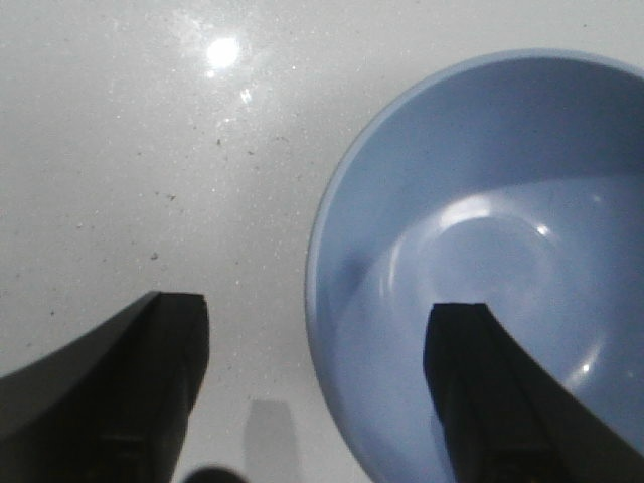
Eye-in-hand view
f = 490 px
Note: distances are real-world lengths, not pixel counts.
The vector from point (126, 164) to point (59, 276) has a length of 4.8 centimetres.
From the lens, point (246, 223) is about 19.0 centimetres away.
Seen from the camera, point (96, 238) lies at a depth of 18.8 centimetres.
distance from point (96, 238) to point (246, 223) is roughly 5.7 centimetres
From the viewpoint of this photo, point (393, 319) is 18.3 centimetres away.
